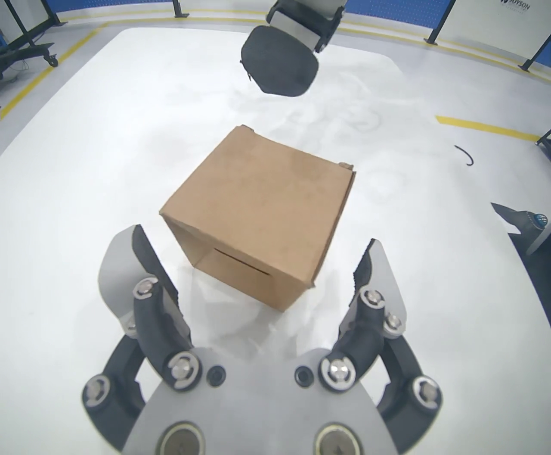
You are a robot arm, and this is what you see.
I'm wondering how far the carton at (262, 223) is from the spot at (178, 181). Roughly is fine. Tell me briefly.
Around 148 mm.
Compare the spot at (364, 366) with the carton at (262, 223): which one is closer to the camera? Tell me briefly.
Going with the spot at (364, 366).
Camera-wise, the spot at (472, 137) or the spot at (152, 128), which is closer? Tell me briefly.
The spot at (152, 128) is in front.
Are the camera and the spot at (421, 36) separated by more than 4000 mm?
no
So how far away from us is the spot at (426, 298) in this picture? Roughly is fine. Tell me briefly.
The spot at (426, 298) sits about 168 mm away.
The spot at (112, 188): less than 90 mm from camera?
no
